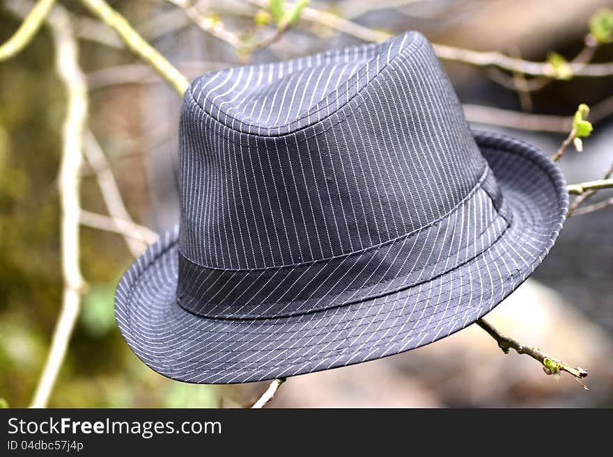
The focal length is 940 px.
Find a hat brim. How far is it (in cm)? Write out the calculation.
Position in the image: (355, 320)
Edge pixels: (139, 355), (561, 226)
Span in pixels = sqrt((561 - 139)^2 + (355 - 226)^2) = 441 px
Physical span: about 25.4 cm
Distance = focal length * physical span / span in pixels = 940 * 25.4 / 441 = 54.1 cm
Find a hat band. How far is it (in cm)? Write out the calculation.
Position in the image: (350, 268)
Edge pixels: (180, 305), (508, 224)
Span in pixels = sqrt((508 - 180)^2 + (305 - 224)^2) = 338 px
Physical span: about 19.5 cm
Distance = focal length * physical span / span in pixels = 940 * 19.5 / 338 = 54.2 cm
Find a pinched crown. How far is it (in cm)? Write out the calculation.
Position in the image: (320, 155)
Edge pixels: (180, 193), (462, 117)
Span in pixels = sqrt((462 - 180)^2 + (193 - 117)^2) = 292 px
Physical span: about 17.0 cm
Distance = focal length * physical span / span in pixels = 940 * 17.0 / 292 = 54.7 cm
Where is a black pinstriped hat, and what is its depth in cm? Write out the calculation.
Position in the image: (334, 220)
Edge pixels: (115, 300), (529, 147)
Span in pixels = sqrt((529 - 115)^2 + (300 - 147)^2) = 441 px
Physical span: about 25.6 cm
Distance = focal length * physical span / span in pixels = 940 * 25.6 / 441 = 54.6 cm
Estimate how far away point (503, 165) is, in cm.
68.3
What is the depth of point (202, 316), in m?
0.58
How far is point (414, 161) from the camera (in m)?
0.55
